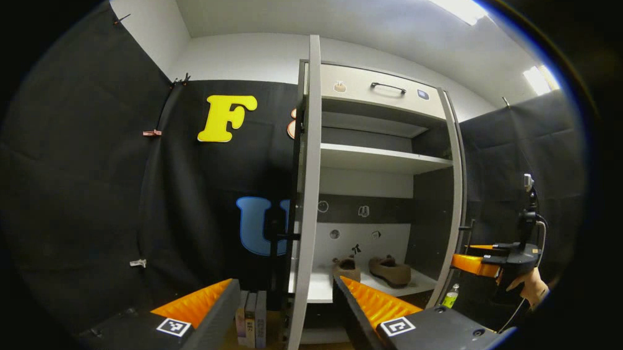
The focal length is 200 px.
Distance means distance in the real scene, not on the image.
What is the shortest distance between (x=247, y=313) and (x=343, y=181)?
2.072 feet

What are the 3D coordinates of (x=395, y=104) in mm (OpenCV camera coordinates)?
(254, -239, 522)

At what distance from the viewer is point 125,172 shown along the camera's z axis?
544 mm

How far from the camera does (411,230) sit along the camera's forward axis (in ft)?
2.39

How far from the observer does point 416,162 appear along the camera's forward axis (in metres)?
0.55

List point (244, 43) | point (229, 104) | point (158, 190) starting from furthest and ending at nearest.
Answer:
point (244, 43), point (229, 104), point (158, 190)

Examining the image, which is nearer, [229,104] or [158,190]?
[158,190]

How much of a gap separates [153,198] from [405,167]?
1.04 metres

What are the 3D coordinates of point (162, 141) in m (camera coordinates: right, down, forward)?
(-0.704, -0.200, 0.742)

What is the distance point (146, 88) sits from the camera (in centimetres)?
61.5

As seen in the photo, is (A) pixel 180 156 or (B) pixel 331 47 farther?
(B) pixel 331 47

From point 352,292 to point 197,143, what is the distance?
3.120ft

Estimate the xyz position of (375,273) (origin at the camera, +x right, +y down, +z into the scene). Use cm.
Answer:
(24.2, 38.6, 59.9)

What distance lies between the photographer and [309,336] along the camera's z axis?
41.6 centimetres

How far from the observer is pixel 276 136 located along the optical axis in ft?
3.01

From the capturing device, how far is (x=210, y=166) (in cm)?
82.1

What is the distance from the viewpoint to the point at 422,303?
47.7 centimetres

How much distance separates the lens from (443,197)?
555 millimetres

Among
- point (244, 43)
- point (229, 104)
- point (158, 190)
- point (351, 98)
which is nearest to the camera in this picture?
point (351, 98)

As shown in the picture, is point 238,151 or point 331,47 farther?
point 331,47

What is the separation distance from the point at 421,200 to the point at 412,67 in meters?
1.85

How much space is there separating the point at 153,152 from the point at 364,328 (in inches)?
40.02

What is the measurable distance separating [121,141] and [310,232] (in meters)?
0.85
